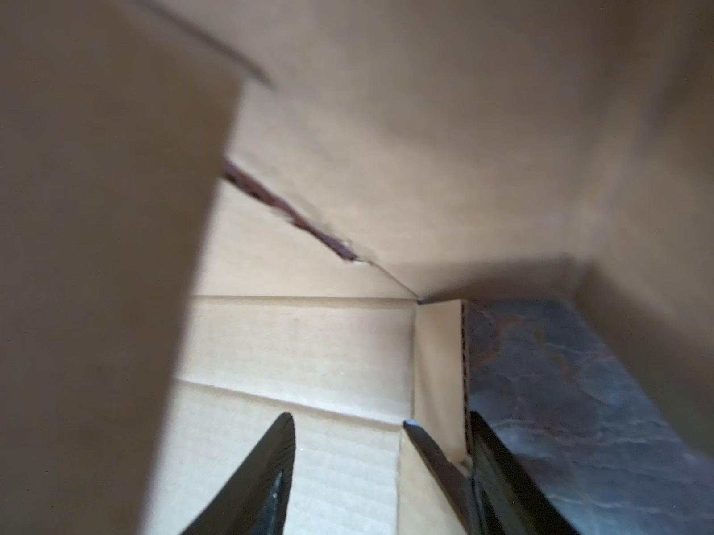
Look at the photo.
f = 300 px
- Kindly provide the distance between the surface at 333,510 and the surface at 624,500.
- ~0.110 m
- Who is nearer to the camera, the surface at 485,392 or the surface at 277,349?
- the surface at 485,392
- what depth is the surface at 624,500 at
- ~0.092 m
